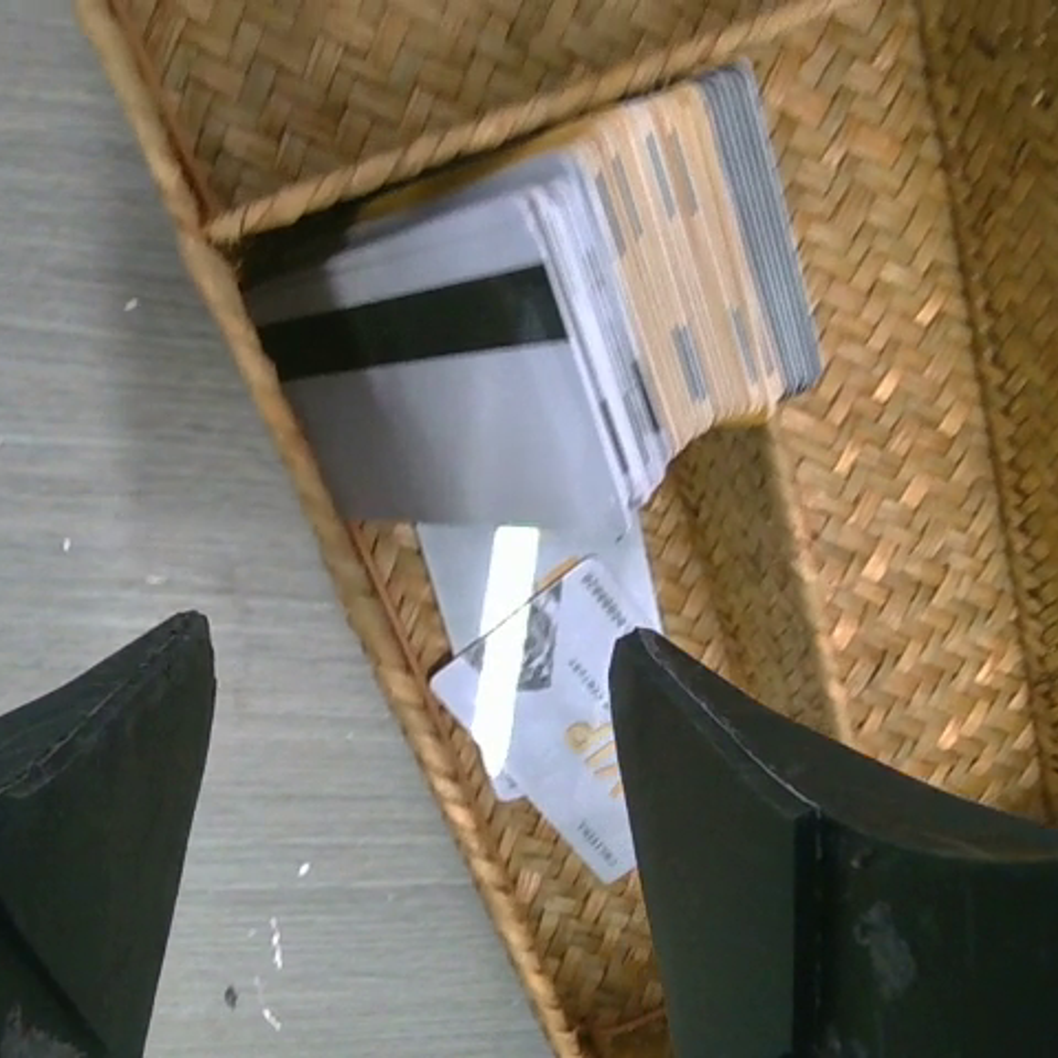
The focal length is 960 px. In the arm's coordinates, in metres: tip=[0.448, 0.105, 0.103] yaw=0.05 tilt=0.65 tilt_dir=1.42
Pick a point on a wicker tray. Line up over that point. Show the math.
Wicker tray: at (1010, 563)
Spot straight below the gripper: (364, 518)
Gap right in the image ~ 0.179 m
Gap up in the image ~ -0.019 m
Image right, in the arm's axes = (cos(yaw), sin(yaw)) = (cos(0.05), sin(0.05)) = (0.999, 0.050)
Image up, in the arm's axes = (-sin(yaw), cos(yaw)) = (-0.050, 0.999)
Move = gap right * image right + gap up * image up = 0.179 * (0.999, 0.050) + (-0.019) * (-0.050, 0.999) = (0.180, -0.010) m
Target = tip + move = (0.448, 0.105) + (0.180, -0.010) = (0.628, 0.095) m
Length of the move = sqrt(0.180**2 + (-0.010)**2) = 0.180 m
Lined up to begin with (within 0.02 m)? 0.180 >= 0.02, so no
